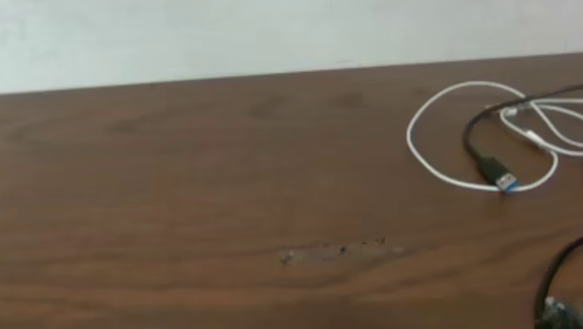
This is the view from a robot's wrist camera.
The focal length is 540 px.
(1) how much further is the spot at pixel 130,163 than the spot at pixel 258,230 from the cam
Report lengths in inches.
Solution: ~3.2 in
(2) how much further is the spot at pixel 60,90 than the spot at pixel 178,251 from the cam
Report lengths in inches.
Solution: ~9.5 in
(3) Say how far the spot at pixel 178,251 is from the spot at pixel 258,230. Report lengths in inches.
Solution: ~2.3 in
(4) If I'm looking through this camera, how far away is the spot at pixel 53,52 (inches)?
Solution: ~23.0 in
